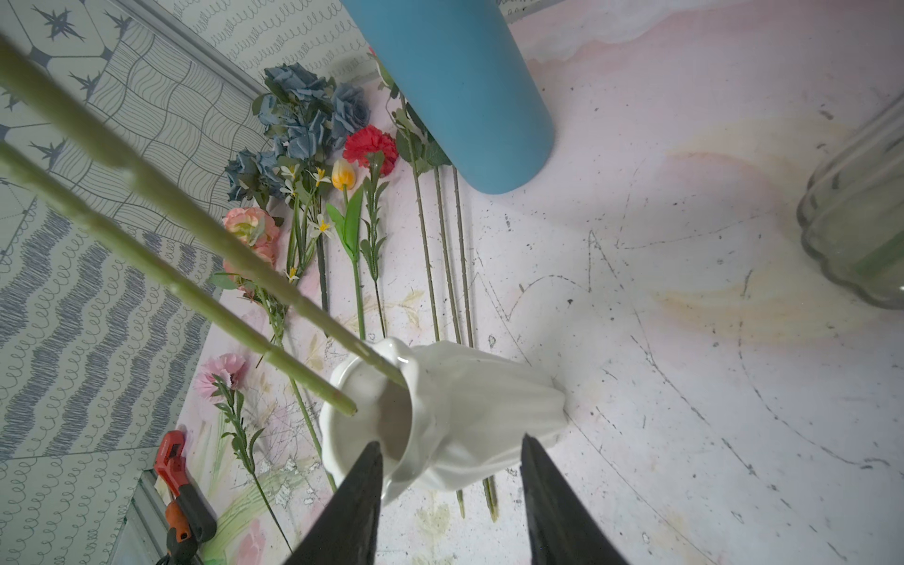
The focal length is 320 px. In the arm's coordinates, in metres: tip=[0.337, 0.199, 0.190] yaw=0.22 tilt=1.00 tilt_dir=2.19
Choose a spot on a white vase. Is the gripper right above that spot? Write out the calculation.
White vase: pixel (450, 428)
Spot straight below the gripper: (574, 440)
Offset right in the picture ≈ -0.009 m
Offset up in the picture ≈ 0.007 m
Picture right, in the arm's axes = (cos(yaw), sin(yaw)) = (cos(0.22), sin(0.22)) = (0.976, 0.218)
Picture up, in the arm's axes = (-sin(yaw), cos(yaw)) = (-0.218, 0.976)
Move = offset right × picture right + offset up × picture up = -0.009 × (0.976, 0.218) + 0.007 × (-0.218, 0.976) = (-0.010, 0.005) m
New position = tip + move = (0.337, 0.199) + (-0.010, 0.005) = (0.327, 0.204) m
Distance to move = √((-0.010)² + 0.005²) = 0.011 m
Lined up (within 0.02 m)? 0.011 < 0.02, so yes
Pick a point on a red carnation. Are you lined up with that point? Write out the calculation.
Red carnation: pixel (368, 140)
Spot straight below the gripper: (574, 440)
Offset right in the picture ≈ -0.185 m
Offset up in the picture ≈ 0.314 m
Picture right, in the arm's axes = (cos(yaw), sin(yaw)) = (cos(0.22), sin(0.22)) = (0.976, 0.218)
Picture up, in the arm's axes = (-sin(yaw), cos(yaw)) = (-0.218, 0.976)
Move = offset right × picture right + offset up × picture up = -0.185 × (0.976, 0.218) + 0.314 × (-0.218, 0.976) = (-0.249, 0.266) m
New position = tip + move = (0.337, 0.199) + (-0.249, 0.266) = (0.088, 0.465) m
Distance to move = √((-0.249)² + 0.266²) = 0.364 m
Lined up (within 0.02 m)? 0.364 ≥ 0.02, so no
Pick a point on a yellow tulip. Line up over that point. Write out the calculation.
Yellow tulip: pixel (343, 171)
Spot straight below the gripper: (574, 440)
Offset right in the picture ≈ -0.261 m
Offset up in the picture ≈ 0.321 m
Picture right, in the arm's axes = (cos(yaw), sin(yaw)) = (cos(0.22), sin(0.22)) = (0.976, 0.218)
Picture up, in the arm's axes = (-sin(yaw), cos(yaw)) = (-0.218, 0.976)
Move = offset right × picture right + offset up × picture up = -0.261 × (0.976, 0.218) + 0.321 × (-0.218, 0.976) = (-0.325, 0.256) m
New position = tip + move = (0.337, 0.199) + (-0.325, 0.256) = (0.012, 0.455) m
Distance to move = √((-0.325)² + 0.256²) = 0.414 m
Lined up already (within 0.02 m)? 0.414 ≥ 0.02, so no
